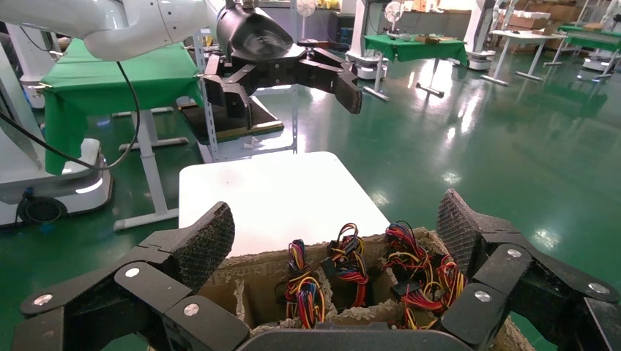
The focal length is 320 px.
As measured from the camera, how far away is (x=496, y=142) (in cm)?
277.5

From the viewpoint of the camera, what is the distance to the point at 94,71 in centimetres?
135.8

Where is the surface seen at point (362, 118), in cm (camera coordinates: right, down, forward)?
(48.3, -59.0, 312.2)

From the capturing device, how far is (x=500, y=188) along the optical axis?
2206 mm

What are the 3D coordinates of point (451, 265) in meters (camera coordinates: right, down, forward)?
(0.180, 0.112, 0.413)

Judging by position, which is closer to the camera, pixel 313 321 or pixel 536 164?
pixel 313 321

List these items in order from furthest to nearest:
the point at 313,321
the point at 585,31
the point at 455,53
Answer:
the point at 585,31
the point at 455,53
the point at 313,321

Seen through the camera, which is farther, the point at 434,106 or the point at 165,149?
the point at 434,106

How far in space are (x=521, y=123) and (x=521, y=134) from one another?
28.5cm

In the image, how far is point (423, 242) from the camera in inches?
19.33

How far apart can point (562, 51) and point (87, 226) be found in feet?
23.390

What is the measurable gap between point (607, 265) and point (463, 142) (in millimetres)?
1380

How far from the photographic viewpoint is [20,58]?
2.667 m

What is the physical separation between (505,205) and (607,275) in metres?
0.602

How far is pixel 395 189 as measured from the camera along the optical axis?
2.163m

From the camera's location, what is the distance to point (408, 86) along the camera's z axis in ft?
13.073

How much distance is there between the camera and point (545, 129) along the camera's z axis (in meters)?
3.032

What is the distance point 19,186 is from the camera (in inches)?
62.01

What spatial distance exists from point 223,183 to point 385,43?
9.024 feet

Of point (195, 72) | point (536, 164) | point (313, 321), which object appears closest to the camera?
point (313, 321)

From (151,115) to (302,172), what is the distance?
182.3cm

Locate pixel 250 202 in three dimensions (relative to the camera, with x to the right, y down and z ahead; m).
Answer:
(-0.188, 0.070, 0.972)

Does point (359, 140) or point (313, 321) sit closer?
point (313, 321)
